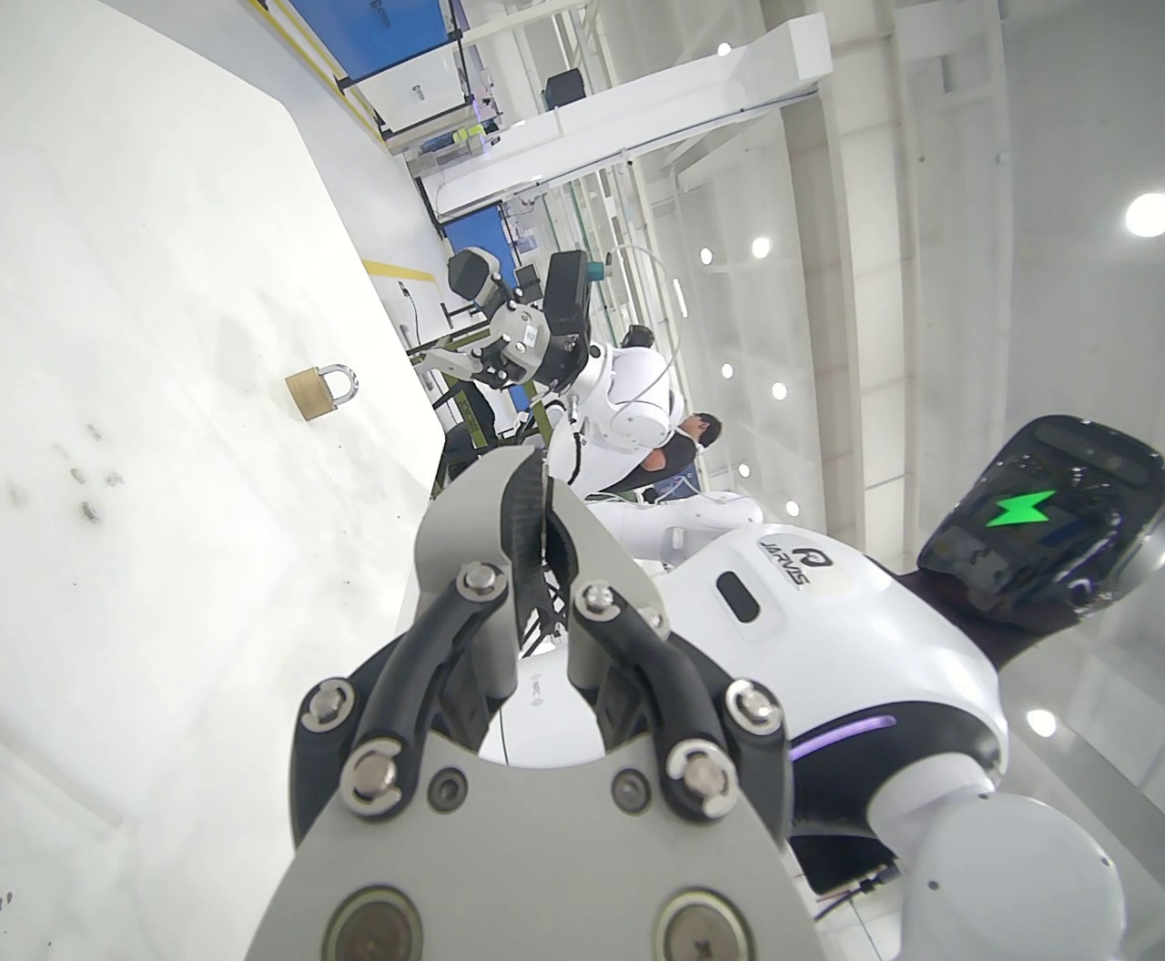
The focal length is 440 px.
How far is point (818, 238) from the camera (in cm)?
349.6
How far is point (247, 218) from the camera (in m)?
0.43
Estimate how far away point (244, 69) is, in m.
1.91
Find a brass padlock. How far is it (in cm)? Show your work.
Position in the image: (309, 389)
Edges: (316, 368), (333, 411)
Span in the image = sqrt((333 - 316)^2 + (411 - 368)^2) = 46 px
True span: about 4.3 cm
Depth = focal length * true span / span in the image = 440 * 4.3 / 46 = 41.1 cm
